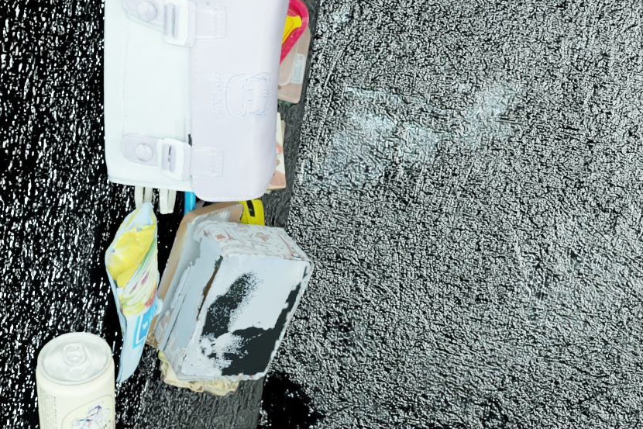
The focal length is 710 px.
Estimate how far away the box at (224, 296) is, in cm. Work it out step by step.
Edge pixels: (258, 225), (200, 380)
Real span: about 20.1 cm
Span in pixels = sqrt((258 - 200)^2 + (380 - 225)^2) = 165 px
Depth = focal length * real span / span in pixels = 710 * 20.1 / 165 = 86.5 cm
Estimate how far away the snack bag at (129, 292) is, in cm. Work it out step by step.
Edge pixels: (127, 216), (134, 372)
Real span: about 16.0 cm
Span in pixels = sqrt((134 - 127)^2 + (372 - 216)^2) = 156 px
Depth = focal length * real span / span in pixels = 710 * 16.0 / 156 = 72.8 cm
